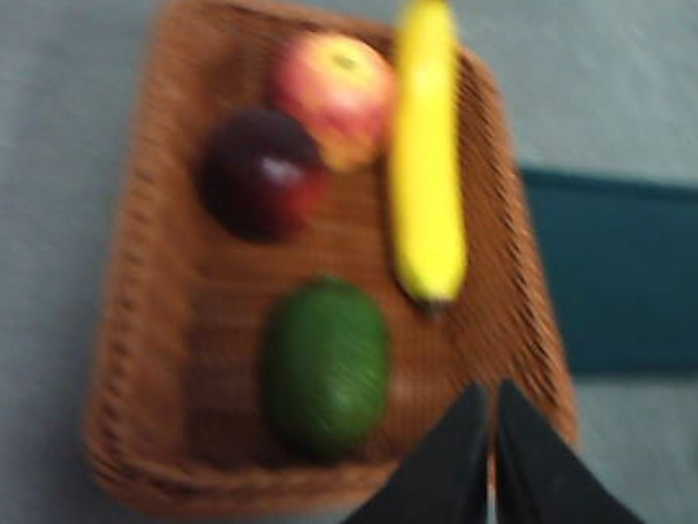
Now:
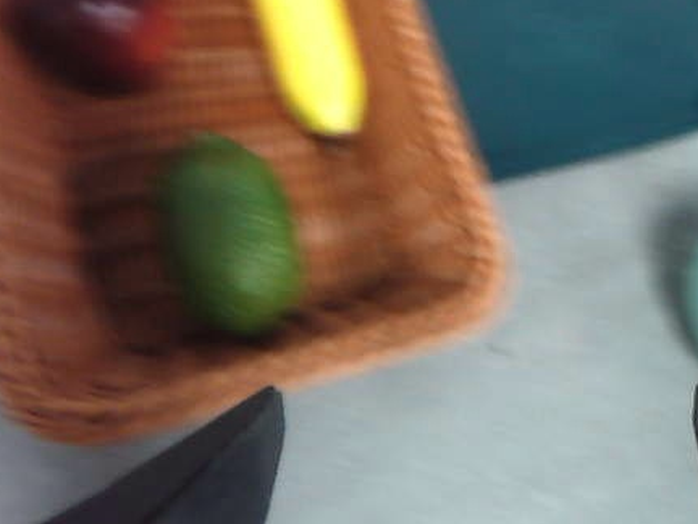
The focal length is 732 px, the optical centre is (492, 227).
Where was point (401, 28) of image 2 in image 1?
[510, 223]
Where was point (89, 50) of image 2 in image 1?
[260, 193]
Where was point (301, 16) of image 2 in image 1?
[426, 203]
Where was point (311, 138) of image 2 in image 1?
[411, 305]
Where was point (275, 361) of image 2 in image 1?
[352, 474]
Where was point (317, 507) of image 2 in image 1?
out of view
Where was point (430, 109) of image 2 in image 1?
[527, 288]
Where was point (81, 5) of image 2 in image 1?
[264, 159]
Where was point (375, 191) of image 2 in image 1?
[458, 358]
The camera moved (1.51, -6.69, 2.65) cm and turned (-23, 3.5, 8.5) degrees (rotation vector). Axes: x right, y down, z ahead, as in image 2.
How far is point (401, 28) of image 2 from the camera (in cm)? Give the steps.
Match in image 1: (510, 223)
Lens distortion: small
With the camera's turn undone = (510, 223) rotated by (23, -3.5, -8.5) degrees = (440, -87)
Disparity in y = -87 - 28 = -115 px
Pixels from centre = -87 - 227 = -314 px
Depth = (focal length * move down - pixels from centre * move ahead) / disparity = (732 * (-6.69) - (-314) * 2.65) / (-115) = (-4897.08 - (-832.1)) / (-115) = -4064.98 / (-115) = 35.3 cm
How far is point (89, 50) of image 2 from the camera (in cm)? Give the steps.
Match in image 1: (260, 193)
Lens distortion: small
With the camera's turn undone = (260, 193) rotated by (23, -3.5, -8.5) degrees = (157, -83)
Disparity in y = -83 - 50 = -133 px
Pixels from centre = -83 - 227 = -310 px
Depth = (focal length * move down - pixels from centre * move ahead) / disparity = (732 * (-6.69) - (-310) * 2.65) / (-133) = (-4897.08 - (-821.5)) / (-133) = -4075.58 / (-133) = 30.6 cm
